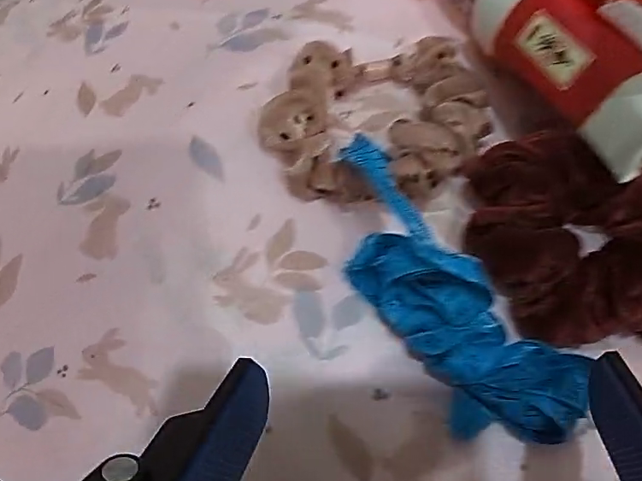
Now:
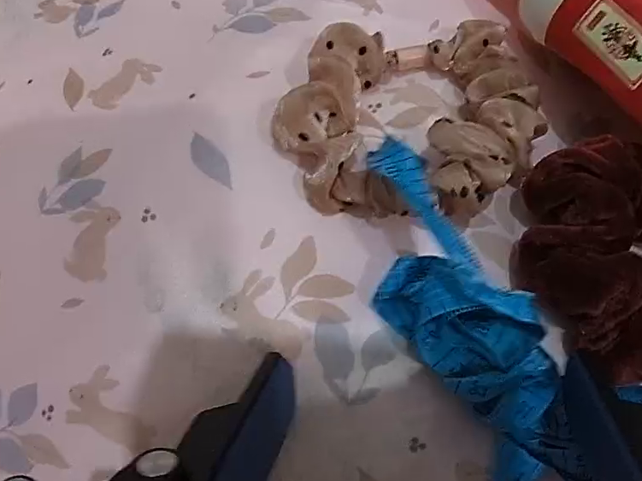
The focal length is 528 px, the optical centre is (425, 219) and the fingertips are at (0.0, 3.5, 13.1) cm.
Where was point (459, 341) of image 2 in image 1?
[417, 302]
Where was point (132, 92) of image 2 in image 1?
[139, 102]
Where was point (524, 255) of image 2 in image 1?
[470, 233]
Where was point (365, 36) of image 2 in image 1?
[337, 52]
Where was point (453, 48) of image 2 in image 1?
[412, 61]
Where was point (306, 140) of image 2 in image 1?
[287, 139]
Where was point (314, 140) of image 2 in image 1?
[293, 139]
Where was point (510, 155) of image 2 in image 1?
[459, 148]
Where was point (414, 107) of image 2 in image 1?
[380, 112]
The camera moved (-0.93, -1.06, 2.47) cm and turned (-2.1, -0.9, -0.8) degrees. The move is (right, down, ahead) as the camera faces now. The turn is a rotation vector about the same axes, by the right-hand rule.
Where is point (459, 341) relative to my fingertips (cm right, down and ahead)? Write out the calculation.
In image 1: (417, 302)
Lens distortion: small
Without the rotation = (417, 302) rotated by (2.1, 0.9, 0.8) degrees = (424, 282)
Shift in y = 282 − 341 = -59 px
Pixels from centre = 282 − 219 = 63 px
Depth = (focal length × move down − pixels from centre × move ahead) ÷ shift = (528 × (-1.06) − 63 × 2.47) ÷ (-59) = (-559.68 − 155.61) ÷ (-59) = -715.29 ÷ (-59) = 12.1 cm
Right of the camera = (x − centre x) × depth ÷ focal length = (459 − 425) × 12.1 ÷ 528 = 0.8 cm
Down from the camera = (y − centre y) × depth ÷ focal length = (341 − 219) × 12.1 ÷ 528 = 2.8 cm
From the fingertips = (right, down, depth) − fingertips = (0.8, 2.8, 12.1) − (0.0, 3.5, 13.1) = (0.8, -0.7, -1.0) cm
Is that point where the fingertips would close? yes
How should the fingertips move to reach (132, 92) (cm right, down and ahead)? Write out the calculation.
In image 1: (139, 102)
Lens distortion: too large to triangulate
Depth by eye ≈ 14.8 cm
Right of the camera ≈ -9.4 cm
Down from the camera ≈ -4.1 cm
From the fingertips = (right, down, depth) − fingertips = (-9.4, -4.1, 14.8) − (0.0, 3.5, 13.1) = (-9.4, -7.6, 1.7) cm
Is that point where the fingertips would close? no
